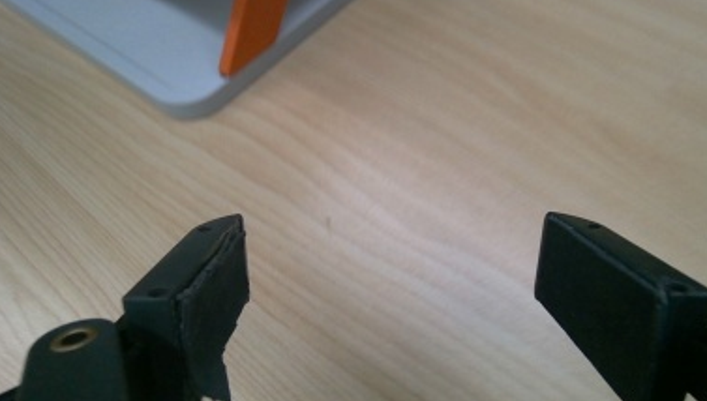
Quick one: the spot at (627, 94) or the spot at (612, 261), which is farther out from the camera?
the spot at (627, 94)
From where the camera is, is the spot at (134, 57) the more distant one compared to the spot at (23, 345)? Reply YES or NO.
YES
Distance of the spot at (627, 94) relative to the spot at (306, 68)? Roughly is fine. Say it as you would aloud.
eighteen centimetres
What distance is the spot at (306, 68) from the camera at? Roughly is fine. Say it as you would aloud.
twenty-three centimetres
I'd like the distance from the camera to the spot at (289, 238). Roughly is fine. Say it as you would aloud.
eighteen centimetres
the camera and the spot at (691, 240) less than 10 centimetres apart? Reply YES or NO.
NO
